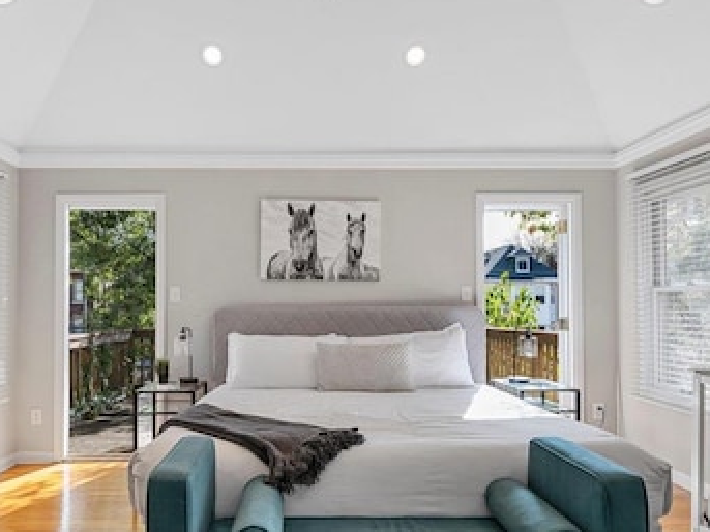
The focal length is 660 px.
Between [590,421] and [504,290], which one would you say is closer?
[590,421]

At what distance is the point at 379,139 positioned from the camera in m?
5.10

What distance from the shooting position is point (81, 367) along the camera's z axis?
6.17 metres

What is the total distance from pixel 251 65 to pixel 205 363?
2180 millimetres

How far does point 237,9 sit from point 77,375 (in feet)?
12.4

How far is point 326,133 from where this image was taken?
16.5 ft

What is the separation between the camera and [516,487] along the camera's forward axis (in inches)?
91.4

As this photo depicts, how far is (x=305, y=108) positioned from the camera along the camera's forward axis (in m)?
4.83

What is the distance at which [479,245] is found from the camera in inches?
207

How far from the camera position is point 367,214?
17.0 feet

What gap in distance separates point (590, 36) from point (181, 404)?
3.78m

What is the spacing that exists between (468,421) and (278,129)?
2841 millimetres

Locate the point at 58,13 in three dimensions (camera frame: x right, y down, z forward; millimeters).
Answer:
(-1755, -1485, 3866)

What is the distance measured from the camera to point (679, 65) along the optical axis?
13.3 ft

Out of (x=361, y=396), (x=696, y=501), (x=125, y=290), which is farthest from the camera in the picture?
(x=125, y=290)

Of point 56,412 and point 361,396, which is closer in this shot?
point 361,396

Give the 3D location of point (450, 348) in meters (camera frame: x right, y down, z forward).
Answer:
(0.63, 0.57, 4.53)

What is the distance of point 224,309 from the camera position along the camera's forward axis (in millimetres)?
4911

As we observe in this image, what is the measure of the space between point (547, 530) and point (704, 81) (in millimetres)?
3153

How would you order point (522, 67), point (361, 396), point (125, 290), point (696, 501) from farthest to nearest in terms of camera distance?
point (125, 290) > point (522, 67) > point (361, 396) > point (696, 501)

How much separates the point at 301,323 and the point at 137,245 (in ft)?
11.0

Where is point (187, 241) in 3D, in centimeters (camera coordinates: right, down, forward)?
(-131, -19, 505)
